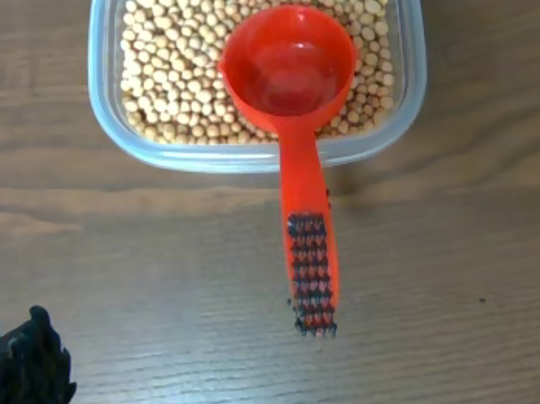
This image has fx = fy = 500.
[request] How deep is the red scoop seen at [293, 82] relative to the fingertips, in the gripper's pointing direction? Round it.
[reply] about 19 cm
